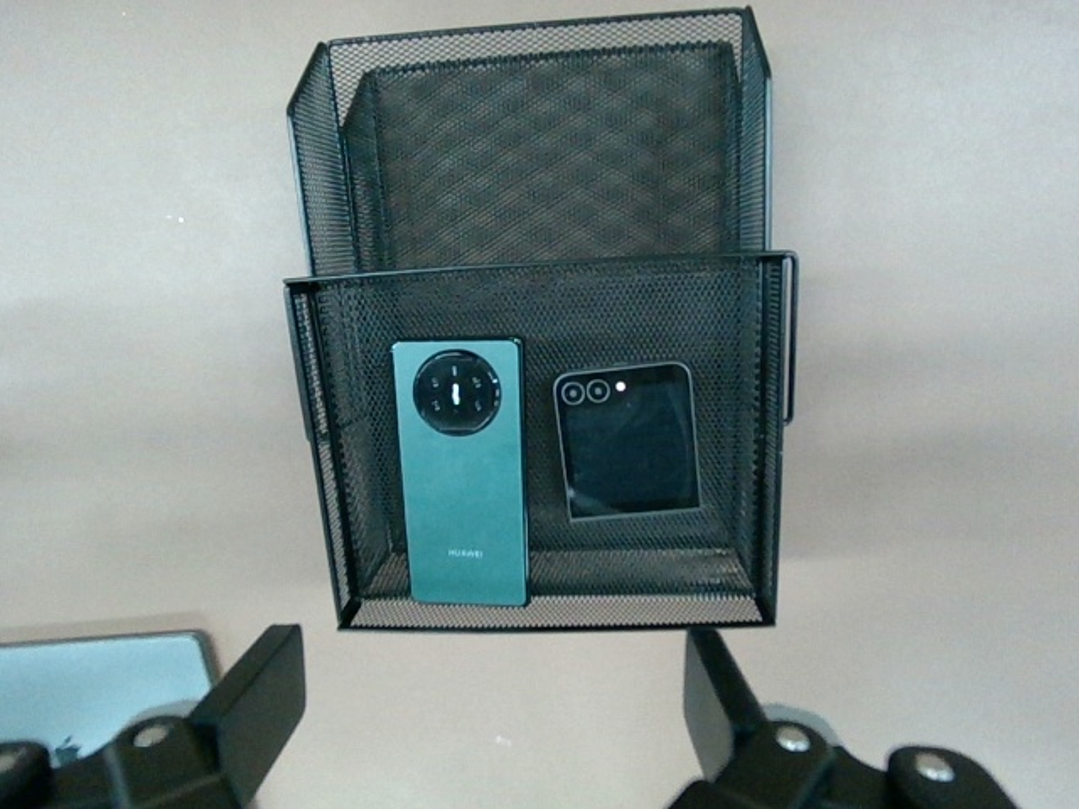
[request] closer one? the black phone at [628, 440] / the laptop
A. the laptop
B. the black phone
[reply] B
[request] teleop here, will the black phone at [628, 440] fit between the pads at 20 cm open?
A. Yes
B. No
[reply] A
[request] Tell me the distance between the camera and the green phone at [461, 474].
A. 20 cm
B. 36 cm
[reply] B
[request] what is distance of the tray to the camera
A. 107 cm
B. 61 cm
C. 35 cm
D. 20 cm
[reply] C
[request] Estimate the distance that separates the green phone at [461, 474] and the black phone at [628, 440].
A. 16 cm
B. 29 cm
C. 50 cm
D. 9 cm
[reply] D
